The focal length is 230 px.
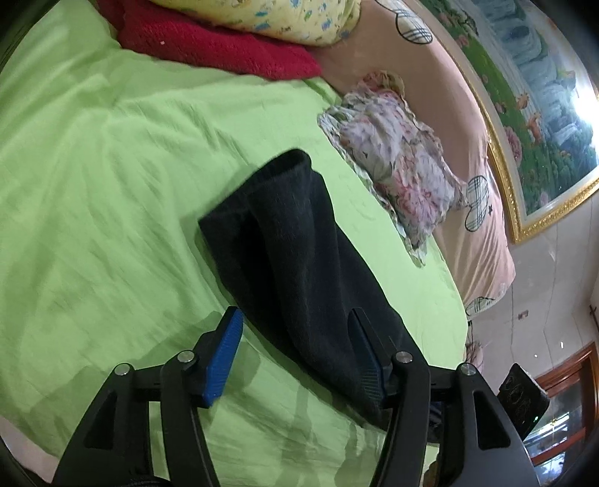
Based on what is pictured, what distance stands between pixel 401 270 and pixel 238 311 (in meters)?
0.423

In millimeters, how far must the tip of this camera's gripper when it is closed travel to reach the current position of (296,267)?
28

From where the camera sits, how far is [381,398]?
0.063m

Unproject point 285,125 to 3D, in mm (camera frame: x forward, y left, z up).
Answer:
(292, 14, 177)

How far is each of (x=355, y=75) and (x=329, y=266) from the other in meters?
0.542

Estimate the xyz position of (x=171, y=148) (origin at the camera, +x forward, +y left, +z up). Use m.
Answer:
(0.144, 0.093, 0.078)

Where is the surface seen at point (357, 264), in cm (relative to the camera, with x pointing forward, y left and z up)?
(23.6, -6.5, -1.4)

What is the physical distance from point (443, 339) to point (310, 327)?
0.585 meters

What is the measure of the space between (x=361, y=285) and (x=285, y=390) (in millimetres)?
133

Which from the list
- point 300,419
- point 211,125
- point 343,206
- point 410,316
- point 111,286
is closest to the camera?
point 111,286

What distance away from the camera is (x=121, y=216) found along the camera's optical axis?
0.107 meters

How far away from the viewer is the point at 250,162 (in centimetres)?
20.5

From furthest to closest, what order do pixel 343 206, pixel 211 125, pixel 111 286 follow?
pixel 343 206 → pixel 211 125 → pixel 111 286

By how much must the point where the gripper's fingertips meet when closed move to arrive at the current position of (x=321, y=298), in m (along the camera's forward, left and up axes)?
(0.044, -0.021, -0.001)

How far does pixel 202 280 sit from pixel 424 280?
1.972 feet

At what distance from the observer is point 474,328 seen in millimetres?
1240

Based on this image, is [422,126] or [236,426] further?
[422,126]

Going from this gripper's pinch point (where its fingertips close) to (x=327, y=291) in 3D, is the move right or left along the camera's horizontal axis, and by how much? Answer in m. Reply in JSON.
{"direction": "right", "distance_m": 0.026}

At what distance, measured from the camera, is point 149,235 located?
119 millimetres

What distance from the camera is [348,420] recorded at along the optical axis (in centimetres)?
18.2

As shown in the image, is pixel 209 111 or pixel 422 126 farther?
pixel 422 126

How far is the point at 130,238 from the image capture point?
0.109 meters

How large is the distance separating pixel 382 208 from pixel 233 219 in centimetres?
42.3

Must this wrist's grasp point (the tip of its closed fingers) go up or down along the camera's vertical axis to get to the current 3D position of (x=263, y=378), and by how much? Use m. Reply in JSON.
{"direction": "down", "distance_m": 0.053}

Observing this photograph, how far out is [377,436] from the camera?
0.658ft

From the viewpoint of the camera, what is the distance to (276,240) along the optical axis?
133 millimetres
